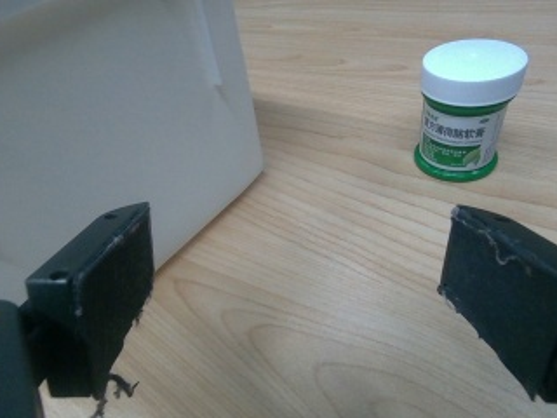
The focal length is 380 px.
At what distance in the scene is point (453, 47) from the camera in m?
0.175

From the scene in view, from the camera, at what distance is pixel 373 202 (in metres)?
0.191

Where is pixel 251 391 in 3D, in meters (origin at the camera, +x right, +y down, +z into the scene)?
(-0.010, 0.064, 0.133)

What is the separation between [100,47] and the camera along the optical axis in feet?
0.385

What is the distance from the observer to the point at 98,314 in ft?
0.220

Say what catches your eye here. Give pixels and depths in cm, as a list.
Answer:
- jar (469, 108): 16.4 cm

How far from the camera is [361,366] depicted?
0.440 feet

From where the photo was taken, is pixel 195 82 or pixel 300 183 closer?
pixel 195 82

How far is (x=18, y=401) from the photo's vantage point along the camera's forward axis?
0.044m

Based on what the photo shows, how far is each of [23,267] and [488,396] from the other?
0.507 feet

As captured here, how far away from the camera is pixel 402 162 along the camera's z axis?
0.208 m

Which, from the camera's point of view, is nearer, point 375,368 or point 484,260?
point 484,260

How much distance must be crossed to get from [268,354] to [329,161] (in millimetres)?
117

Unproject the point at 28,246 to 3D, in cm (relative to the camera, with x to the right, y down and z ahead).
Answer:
(-8.2, 1.2, 12.0)

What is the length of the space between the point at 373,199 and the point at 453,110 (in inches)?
2.10

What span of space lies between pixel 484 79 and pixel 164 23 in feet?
0.414

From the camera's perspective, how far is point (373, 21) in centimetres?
35.7
